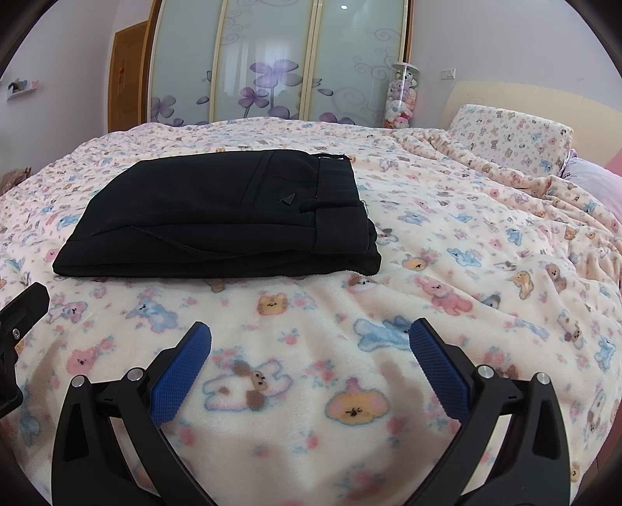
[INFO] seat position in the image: no seat visible
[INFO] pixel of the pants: x=218, y=217
